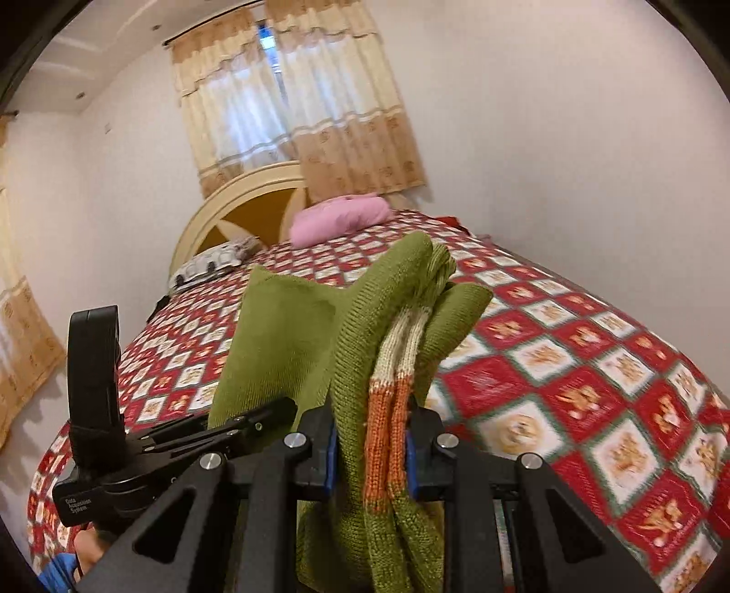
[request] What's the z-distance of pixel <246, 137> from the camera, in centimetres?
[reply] 133.3 cm
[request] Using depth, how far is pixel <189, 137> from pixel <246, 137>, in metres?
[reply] 0.414 m
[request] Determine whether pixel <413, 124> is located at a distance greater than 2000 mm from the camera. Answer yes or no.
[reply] no
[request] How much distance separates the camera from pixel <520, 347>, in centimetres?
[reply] 31.4 cm
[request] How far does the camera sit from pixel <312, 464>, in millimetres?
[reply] 68 mm
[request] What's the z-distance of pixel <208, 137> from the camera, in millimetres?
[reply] 1266 mm
